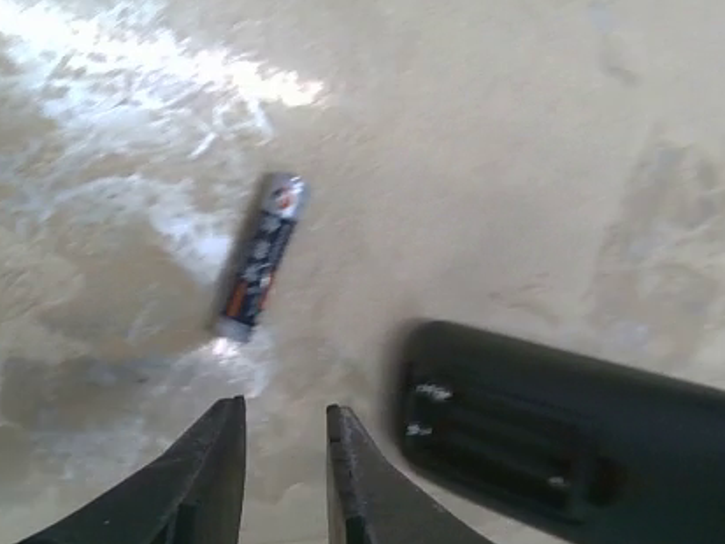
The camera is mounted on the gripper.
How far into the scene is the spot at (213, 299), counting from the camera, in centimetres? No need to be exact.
17 cm

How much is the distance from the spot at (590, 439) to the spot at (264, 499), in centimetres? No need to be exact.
9 cm

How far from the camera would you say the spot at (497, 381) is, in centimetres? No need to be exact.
17 cm

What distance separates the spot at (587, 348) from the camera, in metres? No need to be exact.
0.25 m

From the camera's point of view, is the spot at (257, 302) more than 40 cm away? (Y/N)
N

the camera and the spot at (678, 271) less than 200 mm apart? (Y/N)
N

